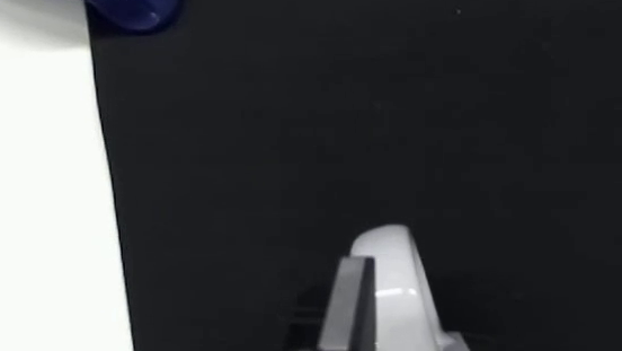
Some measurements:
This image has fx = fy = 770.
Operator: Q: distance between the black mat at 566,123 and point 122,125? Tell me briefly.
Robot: ~16.0 centimeters
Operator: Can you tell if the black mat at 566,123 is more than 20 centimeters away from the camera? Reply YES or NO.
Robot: YES.
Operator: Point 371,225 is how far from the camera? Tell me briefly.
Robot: Roughly 27.6 centimeters from the viewpoint.
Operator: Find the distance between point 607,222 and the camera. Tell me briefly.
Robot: It's about 26.3 centimeters away.
